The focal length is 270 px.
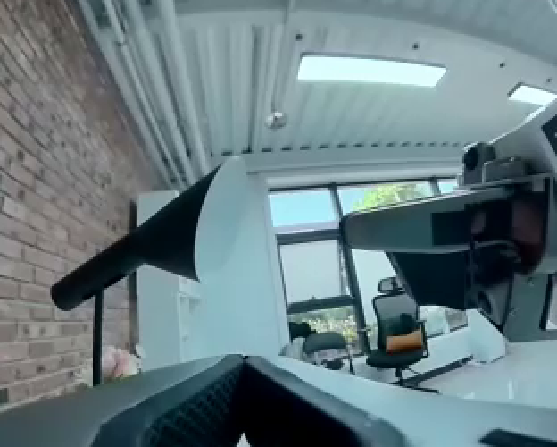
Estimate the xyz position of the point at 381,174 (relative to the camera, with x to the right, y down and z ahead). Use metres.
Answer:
(1.425, -0.673, 3.667)

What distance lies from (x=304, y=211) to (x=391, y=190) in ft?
4.534

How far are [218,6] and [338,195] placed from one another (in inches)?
105.62

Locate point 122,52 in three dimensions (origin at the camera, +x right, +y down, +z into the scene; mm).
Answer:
(-859, -984, 1226)

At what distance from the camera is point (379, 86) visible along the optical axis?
248.0 centimetres

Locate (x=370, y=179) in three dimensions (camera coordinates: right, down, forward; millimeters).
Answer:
(1288, -606, 3726)

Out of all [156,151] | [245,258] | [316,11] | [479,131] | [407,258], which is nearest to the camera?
[407,258]

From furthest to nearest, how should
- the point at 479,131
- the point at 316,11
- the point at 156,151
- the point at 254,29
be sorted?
the point at 479,131, the point at 156,151, the point at 254,29, the point at 316,11

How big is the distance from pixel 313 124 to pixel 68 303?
2.987 m

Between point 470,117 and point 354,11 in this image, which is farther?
point 470,117

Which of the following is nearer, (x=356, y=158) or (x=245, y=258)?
(x=245, y=258)

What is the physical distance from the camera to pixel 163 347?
4.405 ft

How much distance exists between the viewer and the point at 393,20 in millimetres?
1534

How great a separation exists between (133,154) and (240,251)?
153.2cm

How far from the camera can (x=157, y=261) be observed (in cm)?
28.2

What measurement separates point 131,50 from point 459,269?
180.7 centimetres

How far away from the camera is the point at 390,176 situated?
12.328 feet

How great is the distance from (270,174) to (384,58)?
1858 millimetres

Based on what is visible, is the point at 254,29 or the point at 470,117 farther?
the point at 470,117

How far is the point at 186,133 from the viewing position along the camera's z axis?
2.299 meters

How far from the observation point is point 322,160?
3.343 meters

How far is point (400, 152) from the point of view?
141.15 inches

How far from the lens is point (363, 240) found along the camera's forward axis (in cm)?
16.5
